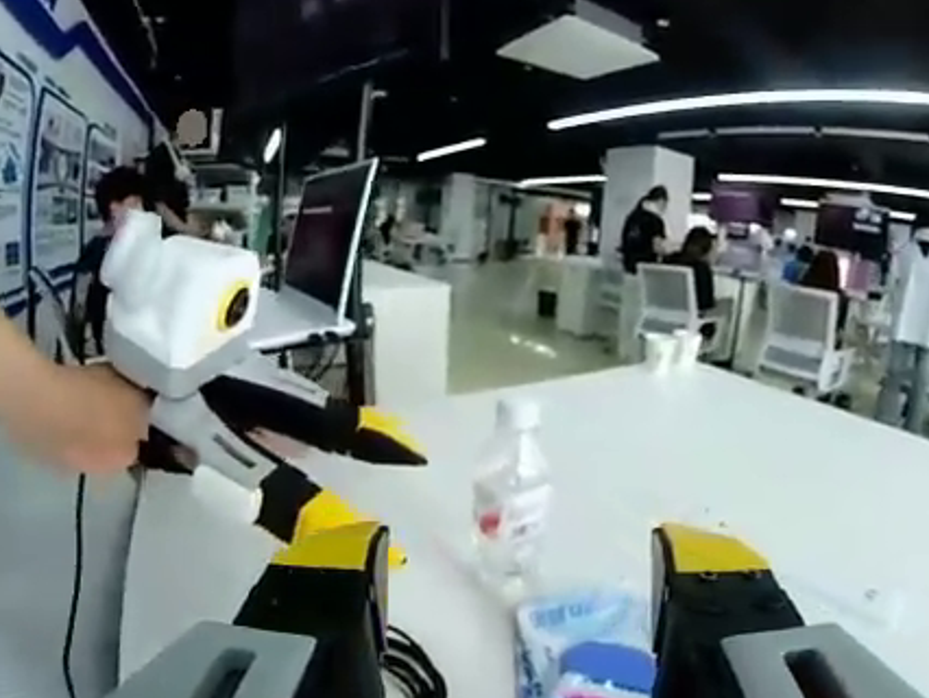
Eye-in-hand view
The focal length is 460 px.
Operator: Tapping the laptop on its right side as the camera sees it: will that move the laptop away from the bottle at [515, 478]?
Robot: yes
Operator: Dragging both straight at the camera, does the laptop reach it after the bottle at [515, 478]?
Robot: yes
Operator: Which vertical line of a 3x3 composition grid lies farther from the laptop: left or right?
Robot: right
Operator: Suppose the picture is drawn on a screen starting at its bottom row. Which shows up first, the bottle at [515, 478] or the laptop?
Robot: the bottle
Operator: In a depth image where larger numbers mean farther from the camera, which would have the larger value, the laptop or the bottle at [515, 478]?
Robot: the laptop
